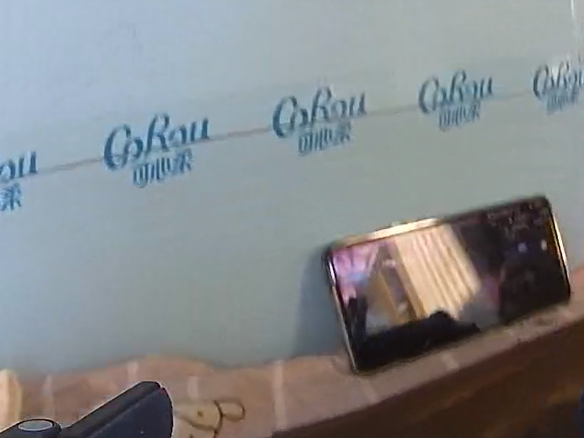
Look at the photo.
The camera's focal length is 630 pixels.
In image coordinates, must the phone near (454, 276) move up or down to reach the light blue carton near (208, 91)? -> Up
which way does the light blue carton near (208, 91) need to move to get to the phone near (454, 276)? left or right? -> Right
I'm curious, is the phone near (454, 276) narrower than 0.055 meters? Return a boolean. -> False
